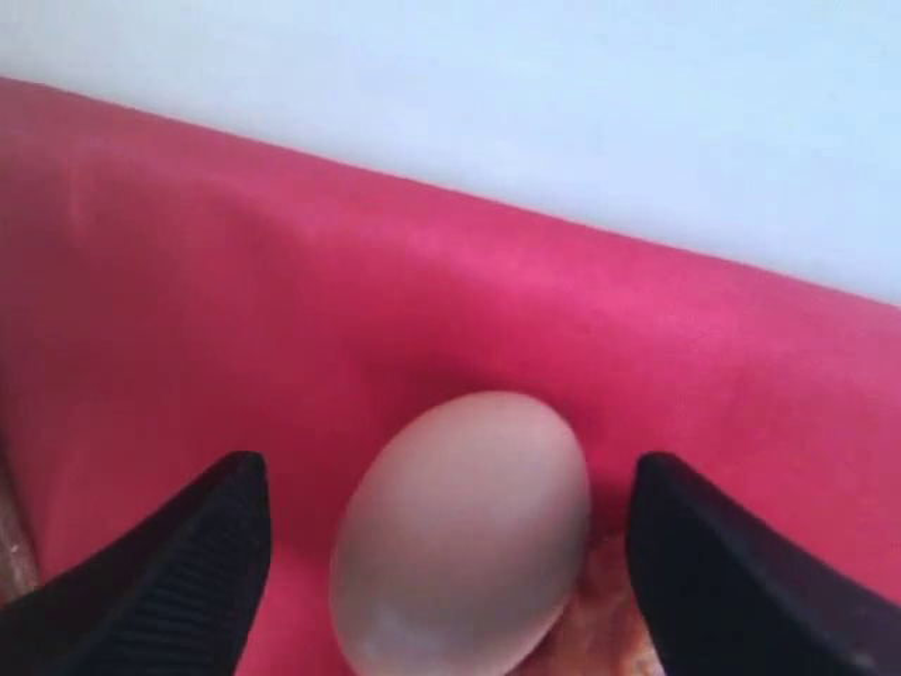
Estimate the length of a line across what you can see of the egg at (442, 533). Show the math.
Actual size ≈ 4.1 cm
Opposite edges: (338, 533), (587, 533)
Apparent size = 587 - 338 = 249 px
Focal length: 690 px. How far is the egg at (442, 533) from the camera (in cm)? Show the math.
Depth = focal length · actual size / apparent size = 690 · 4.1 / 249 = 11.4 cm
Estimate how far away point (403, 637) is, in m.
0.104
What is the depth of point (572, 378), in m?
0.132
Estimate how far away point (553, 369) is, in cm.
13.2
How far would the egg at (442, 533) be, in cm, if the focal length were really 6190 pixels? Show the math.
Depth = focal length · actual size / apparent size = 6190 · 4.1 / 249 = 101.9 cm
